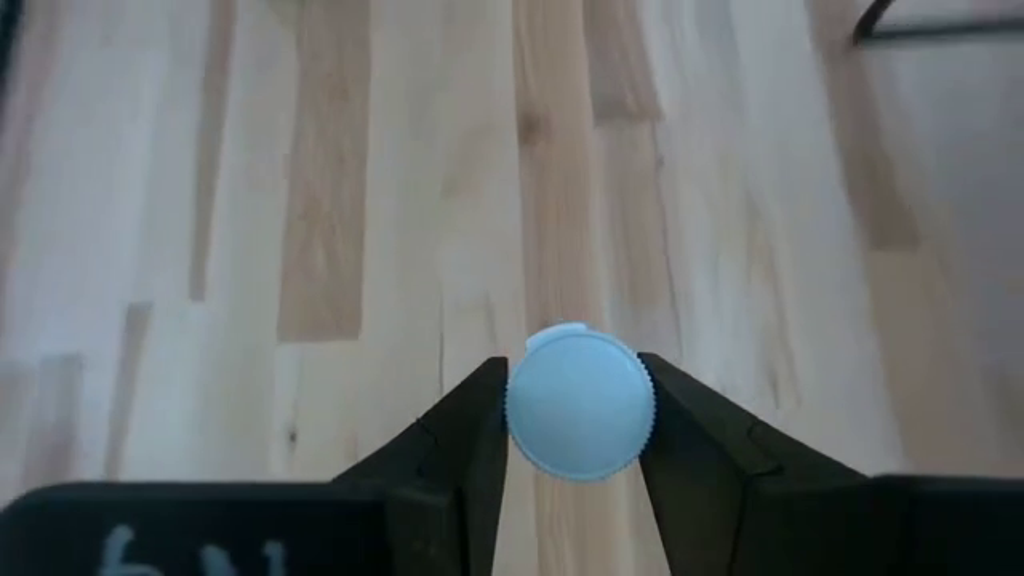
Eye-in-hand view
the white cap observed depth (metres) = 0.09
